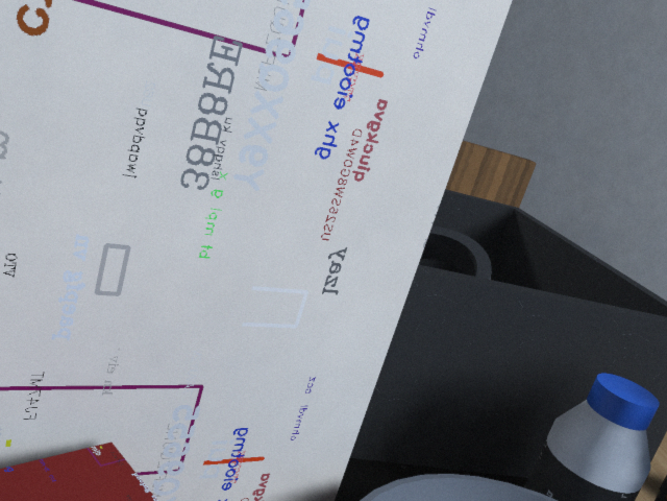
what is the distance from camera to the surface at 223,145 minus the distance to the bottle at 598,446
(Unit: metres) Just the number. -0.104
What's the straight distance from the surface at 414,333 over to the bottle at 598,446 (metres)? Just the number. 0.106
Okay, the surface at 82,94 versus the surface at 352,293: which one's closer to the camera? surface at 82,94
